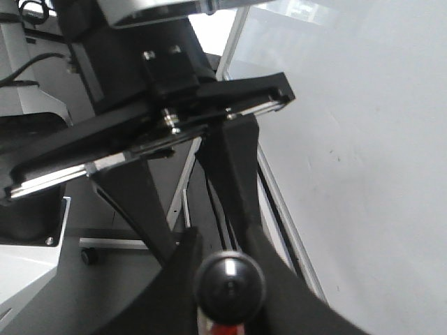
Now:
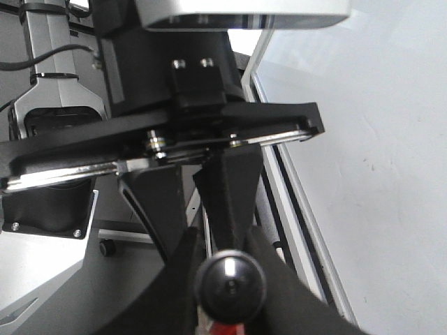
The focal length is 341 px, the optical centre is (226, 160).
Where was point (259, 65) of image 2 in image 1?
[230, 65]
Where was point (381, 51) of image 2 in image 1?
[342, 45]
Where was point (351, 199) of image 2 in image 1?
[321, 191]
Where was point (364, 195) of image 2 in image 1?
[333, 185]
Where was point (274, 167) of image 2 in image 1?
hidden
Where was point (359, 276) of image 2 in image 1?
[331, 264]
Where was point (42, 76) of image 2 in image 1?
[3, 85]
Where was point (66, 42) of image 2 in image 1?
[25, 49]
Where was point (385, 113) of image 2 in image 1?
[348, 105]
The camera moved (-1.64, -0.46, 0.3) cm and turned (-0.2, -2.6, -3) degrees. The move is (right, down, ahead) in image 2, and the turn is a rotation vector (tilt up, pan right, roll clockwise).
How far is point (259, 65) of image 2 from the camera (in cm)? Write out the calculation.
Match in image 1: (230, 65)
Lens distortion: small
With the camera's turn undone = (230, 65) rotated by (0.2, 2.6, 3) degrees = (251, 64)
Parallax in x = 251 - 259 = -8 px, too small to triangulate
Depth by eye ~ 78.7 cm
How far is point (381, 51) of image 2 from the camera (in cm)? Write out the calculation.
Match in image 1: (342, 45)
Lens distortion: small
With the camera's turn undone = (342, 45) rotated by (0.2, 2.6, 3) degrees = (366, 48)
Parallax in x = 366 - 381 = -15 px
Pixels from centre = 366 - 226 = 140 px
Depth = (focal length * move right - pixels from centre * move ahead) / parallax = (341 * (-1.64) - 140 * 0.3) / (-15) = (-559.24 - 42) / (-15) = -601.24 / (-15) = 40.1 cm
